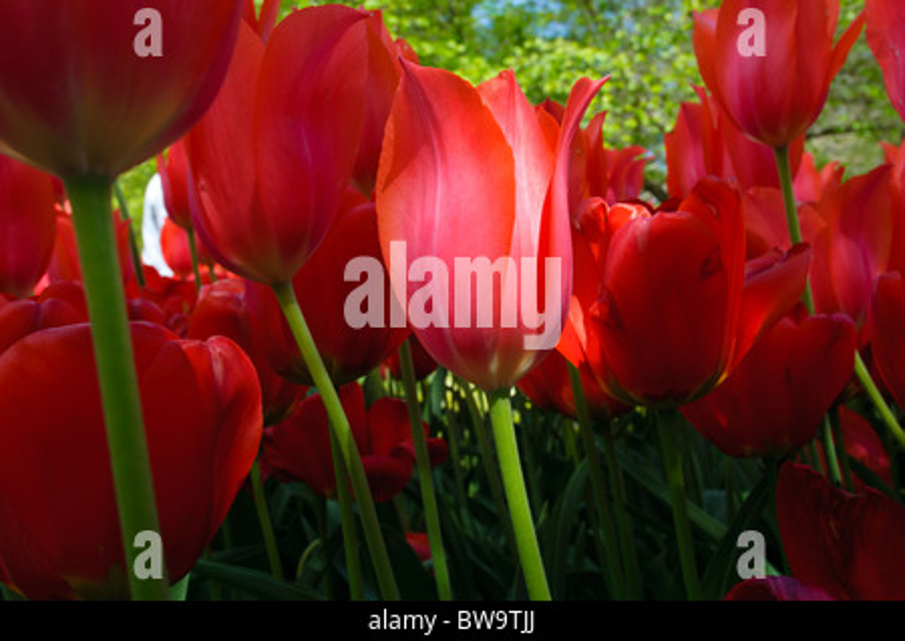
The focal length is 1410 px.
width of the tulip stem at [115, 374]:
0.7 cm
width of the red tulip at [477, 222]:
4.6 cm
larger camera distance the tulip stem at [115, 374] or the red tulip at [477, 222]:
The red tulip
